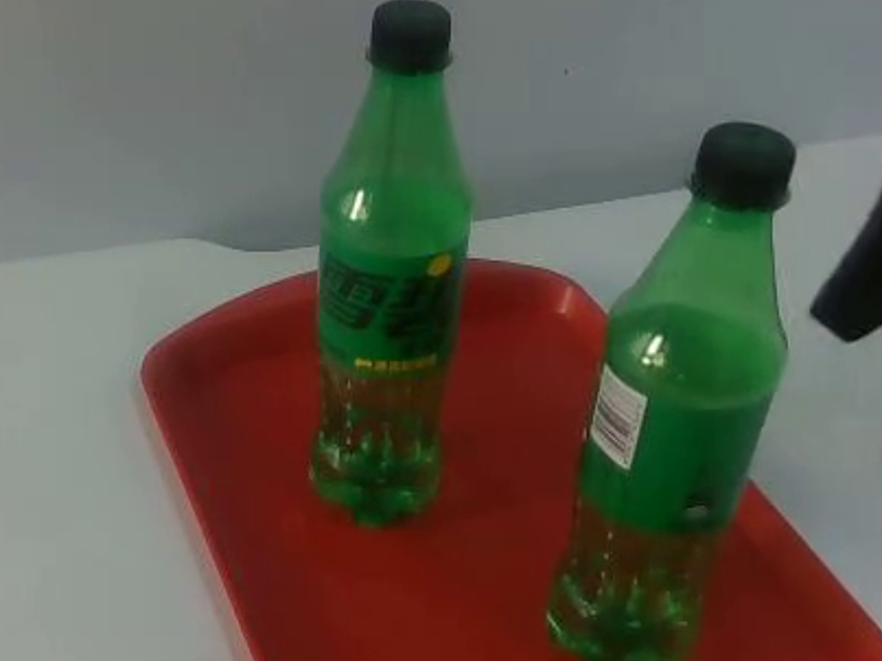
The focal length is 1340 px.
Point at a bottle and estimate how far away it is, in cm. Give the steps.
Pixel: (694, 338)
Endpoints: (598, 386), (762, 421)
Size in the image = sqrt((762 - 598)^2 + (421 - 386)^2) = 168 px
True size: about 5.6 cm
Depth = focal length * true size / size in the image = 1340 * 5.6 / 168 = 44.7 cm
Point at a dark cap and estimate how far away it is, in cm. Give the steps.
Pixel: (745, 167)
Endpoints: (699, 156), (791, 177)
Size in the image = sqrt((791 - 699)^2 + (177 - 156)^2) = 94 px
True size: about 2.9 cm
Depth = focal length * true size / size in the image = 1340 * 2.9 / 94 = 41.3 cm
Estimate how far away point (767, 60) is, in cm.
84.7
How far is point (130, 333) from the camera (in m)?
0.735
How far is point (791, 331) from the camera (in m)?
0.746
